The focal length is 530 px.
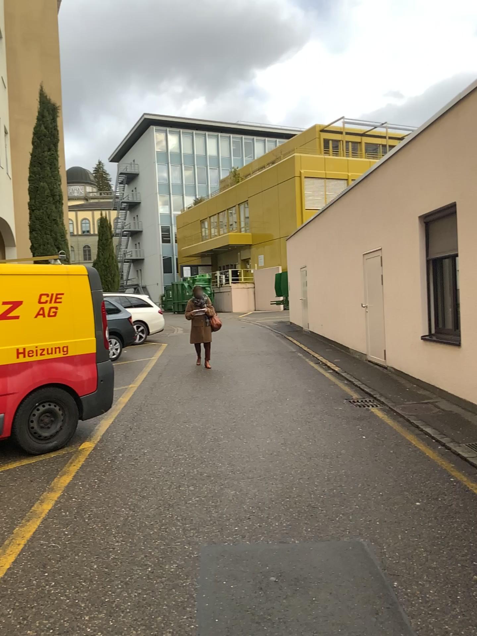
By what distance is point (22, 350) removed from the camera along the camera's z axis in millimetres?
4996

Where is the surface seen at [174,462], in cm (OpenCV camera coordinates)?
(-57, 134, 469)

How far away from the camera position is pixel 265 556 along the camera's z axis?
120 inches

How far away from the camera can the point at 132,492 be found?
4082mm

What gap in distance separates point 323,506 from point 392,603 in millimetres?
1127

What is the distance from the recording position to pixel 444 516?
140 inches

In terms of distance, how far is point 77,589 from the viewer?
111 inches

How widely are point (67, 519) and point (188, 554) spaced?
104 centimetres

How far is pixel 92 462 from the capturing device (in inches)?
189

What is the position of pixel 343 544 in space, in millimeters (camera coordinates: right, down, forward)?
(628, 1389, 3143)

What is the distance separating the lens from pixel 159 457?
483cm

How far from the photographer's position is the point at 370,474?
435 centimetres

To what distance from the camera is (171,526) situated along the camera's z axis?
11.5ft

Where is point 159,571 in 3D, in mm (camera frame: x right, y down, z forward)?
(-440, 1461, 2959)

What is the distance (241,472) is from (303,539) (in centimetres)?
118
